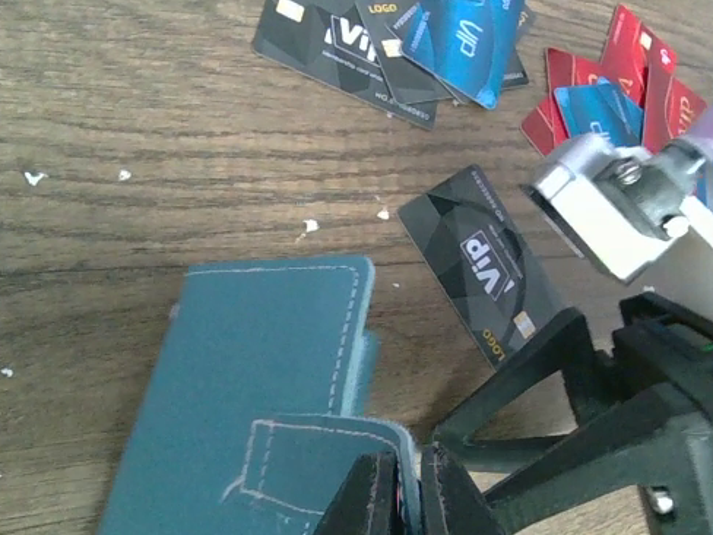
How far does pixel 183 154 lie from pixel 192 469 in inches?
4.60

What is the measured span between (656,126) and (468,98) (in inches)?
5.33

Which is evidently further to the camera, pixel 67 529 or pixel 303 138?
pixel 303 138

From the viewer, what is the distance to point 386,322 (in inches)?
9.12

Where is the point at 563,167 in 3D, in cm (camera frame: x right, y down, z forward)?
(5.5, -2.7, 14.9)

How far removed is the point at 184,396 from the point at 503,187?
0.178 m

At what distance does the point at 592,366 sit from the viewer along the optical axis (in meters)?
0.210

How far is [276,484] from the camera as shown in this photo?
126mm

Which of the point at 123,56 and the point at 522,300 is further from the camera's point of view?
the point at 522,300

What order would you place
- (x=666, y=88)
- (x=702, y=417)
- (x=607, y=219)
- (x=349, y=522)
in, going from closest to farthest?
(x=349, y=522), (x=702, y=417), (x=607, y=219), (x=666, y=88)

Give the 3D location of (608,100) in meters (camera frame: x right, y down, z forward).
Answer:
(0.142, -0.094, 0.312)

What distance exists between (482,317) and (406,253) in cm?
4.5

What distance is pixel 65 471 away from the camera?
17.9cm

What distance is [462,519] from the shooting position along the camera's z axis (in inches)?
2.68

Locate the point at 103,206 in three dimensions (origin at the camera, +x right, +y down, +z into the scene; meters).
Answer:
(-0.086, -0.020, 0.201)

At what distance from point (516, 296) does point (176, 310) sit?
14.8 cm

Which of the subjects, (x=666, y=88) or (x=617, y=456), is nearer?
(x=617, y=456)

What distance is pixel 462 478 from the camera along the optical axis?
7.9 cm

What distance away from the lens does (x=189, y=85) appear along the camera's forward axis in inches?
8.79

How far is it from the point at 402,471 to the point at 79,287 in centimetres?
14.4

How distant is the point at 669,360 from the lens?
147mm

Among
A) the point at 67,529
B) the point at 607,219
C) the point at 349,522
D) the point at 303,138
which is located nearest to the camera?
the point at 349,522

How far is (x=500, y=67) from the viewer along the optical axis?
285 millimetres
